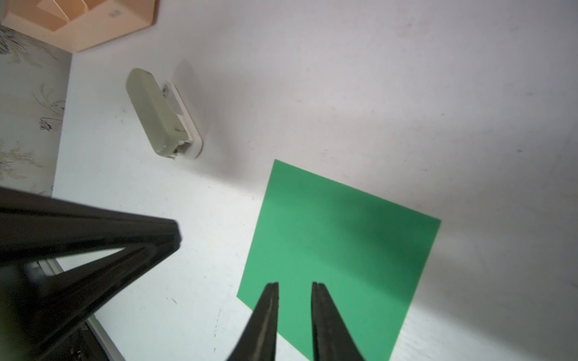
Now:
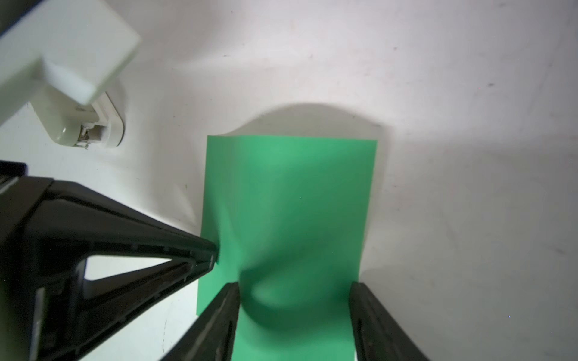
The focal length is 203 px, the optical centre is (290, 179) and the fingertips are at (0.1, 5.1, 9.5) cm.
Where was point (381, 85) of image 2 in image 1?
[430, 140]
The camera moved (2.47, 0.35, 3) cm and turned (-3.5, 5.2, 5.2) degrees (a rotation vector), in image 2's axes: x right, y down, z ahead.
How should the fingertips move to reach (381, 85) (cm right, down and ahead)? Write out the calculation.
In image 1: (430, 140)
Lens distortion: small, but non-square pixels can throw off triangulation
Estimated depth ~ 8.5 cm
Right of the camera ~ 3.8 cm
Down from the camera ~ -3.6 cm
Offset = (right, down, depth) - fingertips = (3.8, -3.6, 8.5) - (0.1, 5.1, 9.5) = (3.7, -8.7, -1.0) cm
Between the fingers? no
